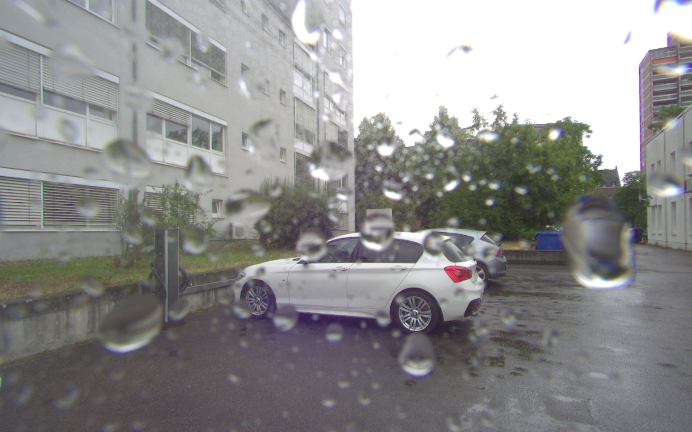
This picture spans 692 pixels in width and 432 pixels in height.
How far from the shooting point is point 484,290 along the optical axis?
5.73 m

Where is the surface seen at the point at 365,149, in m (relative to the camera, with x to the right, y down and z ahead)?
(2.06, -6.63, 40.44)

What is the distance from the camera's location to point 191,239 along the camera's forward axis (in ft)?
38.5

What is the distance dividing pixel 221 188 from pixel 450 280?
42.0 ft

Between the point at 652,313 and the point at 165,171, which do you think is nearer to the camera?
the point at 652,313

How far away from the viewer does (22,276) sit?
5.84 metres

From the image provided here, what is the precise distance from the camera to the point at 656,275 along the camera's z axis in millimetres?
11928

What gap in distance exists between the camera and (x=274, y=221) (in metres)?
13.0

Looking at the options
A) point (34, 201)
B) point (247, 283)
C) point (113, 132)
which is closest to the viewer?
point (247, 283)

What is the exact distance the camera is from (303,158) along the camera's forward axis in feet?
77.4

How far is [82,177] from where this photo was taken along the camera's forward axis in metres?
10.7

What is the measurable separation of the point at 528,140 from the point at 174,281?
22.1 m

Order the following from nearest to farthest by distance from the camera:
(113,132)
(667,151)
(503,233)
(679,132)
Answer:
(113,132) < (503,233) < (679,132) < (667,151)

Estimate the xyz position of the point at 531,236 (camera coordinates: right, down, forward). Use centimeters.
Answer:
(1031, 110, 2159)

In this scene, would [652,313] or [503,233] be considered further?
[503,233]

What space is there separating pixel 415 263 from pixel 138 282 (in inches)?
165

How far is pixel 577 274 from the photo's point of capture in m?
12.6

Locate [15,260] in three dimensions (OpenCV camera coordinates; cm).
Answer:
(-650, 84, 764)

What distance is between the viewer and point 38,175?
9.71 meters

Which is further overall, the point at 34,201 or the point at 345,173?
the point at 345,173

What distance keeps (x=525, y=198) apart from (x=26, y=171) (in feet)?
71.9

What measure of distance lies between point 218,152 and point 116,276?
414 inches

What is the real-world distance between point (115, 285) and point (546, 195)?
22.9m
